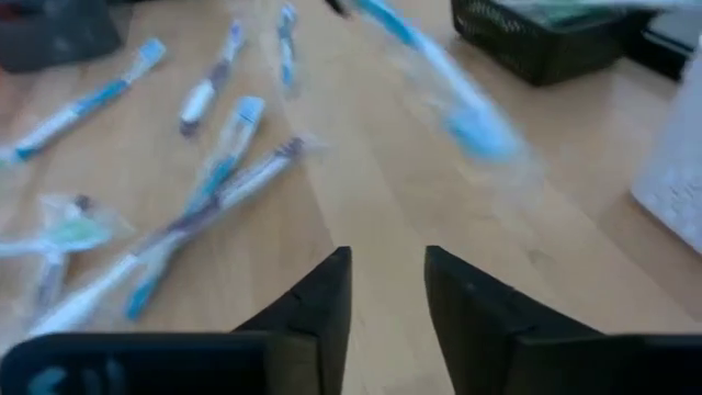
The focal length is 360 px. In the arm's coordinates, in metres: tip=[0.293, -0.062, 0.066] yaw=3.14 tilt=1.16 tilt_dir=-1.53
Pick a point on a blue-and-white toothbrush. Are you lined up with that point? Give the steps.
Blue-and-white toothbrush: at (55, 126)
Where the gripper would land, going straight down: (393, 352)
Error right in the image ≈ -0.269 m
Error up in the image ≈ 0.189 m
Image right, in the arm's axes = (cos(yaw), sin(yaw)) = (cos(3.14), sin(3.14)) = (-1.000, 0.002)
Image up, in the arm's axes = (-sin(yaw), cos(yaw)) = (-0.002, -1.000)
Move = error right · image right + error up · image up = -0.269 · (-1.000, 0.002) + 0.189 · (-0.002, -1.000) = (0.269, -0.190) m
Target = tip + move = (0.293, -0.062) + (0.269, -0.190) = (0.562, -0.252) m
Distance to move = √(0.269² + (-0.190)²) = 0.329 m
Lined up (within 0.02 m)? 0.329 ≥ 0.02, so no
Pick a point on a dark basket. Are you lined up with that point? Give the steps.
Dark basket: at (550, 53)
Where the gripper would land, going straight down: (393, 352)
Error right in the image ≈ 0.130 m
Error up in the image ≈ 0.193 m
Image right, in the arm's axes = (cos(yaw), sin(yaw)) = (cos(3.14), sin(3.14)) = (-1.000, 0.002)
Image up, in the arm's axes = (-sin(yaw), cos(yaw)) = (-0.002, -1.000)
Move = error right · image right + error up · image up = 0.130 · (-1.000, 0.002) + 0.193 · (-0.002, -1.000) = (-0.130, -0.193) m
Target = tip + move = (0.293, -0.062) + (-0.130, -0.193) = (0.163, -0.255) m
Distance to move = √((-0.130)² + (-0.193)²) = 0.233 m
Lined up (within 0.02 m)? 0.233 ≥ 0.02, so no
